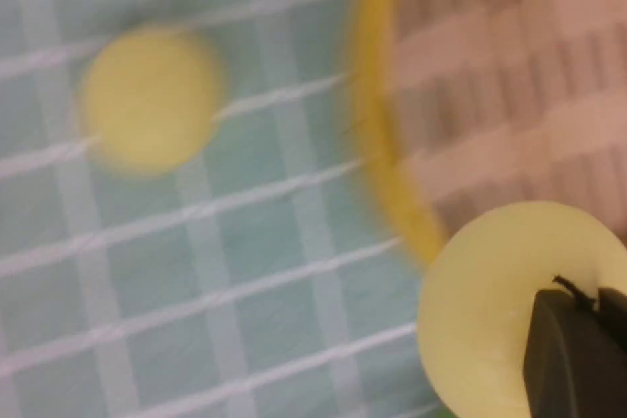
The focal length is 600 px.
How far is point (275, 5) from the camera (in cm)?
27.3
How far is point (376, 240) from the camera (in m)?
0.281
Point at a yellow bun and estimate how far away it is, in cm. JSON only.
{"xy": [153, 81], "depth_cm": 24.4}
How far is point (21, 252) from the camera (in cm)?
26.7
